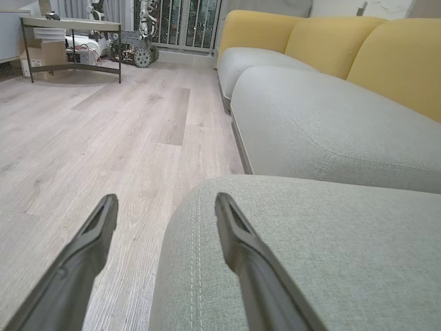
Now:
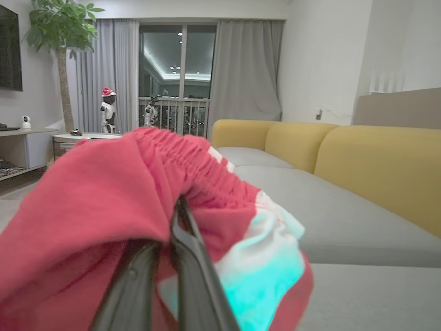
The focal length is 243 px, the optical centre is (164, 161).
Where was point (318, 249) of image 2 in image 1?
[375, 172]
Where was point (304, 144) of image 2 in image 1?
[340, 42]
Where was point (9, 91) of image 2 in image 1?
out of view
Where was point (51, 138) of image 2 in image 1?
[20, 21]
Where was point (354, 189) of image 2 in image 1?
[398, 100]
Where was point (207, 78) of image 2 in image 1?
out of view
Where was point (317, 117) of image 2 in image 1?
[359, 12]
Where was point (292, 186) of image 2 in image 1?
[326, 90]
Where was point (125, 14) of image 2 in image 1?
out of view
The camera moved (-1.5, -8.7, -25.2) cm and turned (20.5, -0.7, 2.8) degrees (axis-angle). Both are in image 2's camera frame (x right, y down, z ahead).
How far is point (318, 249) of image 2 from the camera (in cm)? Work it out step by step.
Same point in image 1: (375, 172)
Lens distortion: small
With the camera's turn undone = (375, 172) rotated by (-20.5, 0.7, -2.8) degrees = (400, 253)
Shift in x = 400 - 318 = 82 px
Pixels from centre = 400 - 164 = 236 px
Depth = (focal length · move right - pixels from centre · move ahead) / shift = (243 · (-1.5) - 236 · (-25.2)) / 82 = (-364.5 - (-5947.2)) / 82 = 5582.7 / 82 = 68.1 cm
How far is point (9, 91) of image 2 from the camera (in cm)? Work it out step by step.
Same point in image 1: out of view, so can't triangulate
Estimated depth ≈ 236.0 cm
